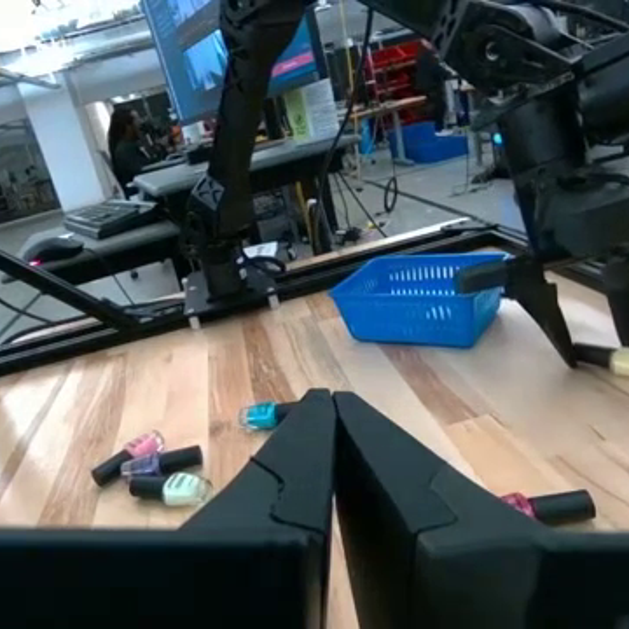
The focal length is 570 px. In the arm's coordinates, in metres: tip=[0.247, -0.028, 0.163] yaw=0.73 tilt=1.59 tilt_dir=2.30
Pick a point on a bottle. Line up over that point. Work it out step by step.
Bottle: at (628, 364)
Spot straight below the gripper: below the picture
Gap right in the picture ~ 0.212 m
Gap up in the picture ~ 0.284 m
Picture right, in the arm's axes = (cos(yaw), sin(yaw)) = (cos(0.73), sin(0.73)) = (0.745, 0.667)
Picture up, in the arm's axes = (-sin(yaw), cos(yaw)) = (-0.667, 0.745)
Move = gap right * picture right + gap up * picture up = 0.212 * (0.745, 0.667) + 0.284 * (-0.667, 0.745) = (-0.031, 0.353) m
Goal = tip + move = (0.247, -0.028) + (-0.031, 0.353) = (0.216, 0.325) m
Distance to move = sqrt((-0.031)**2 + 0.353**2) = 0.354 m
Lined up before the move (within 0.02 m)? 0.354 >= 0.02, so no
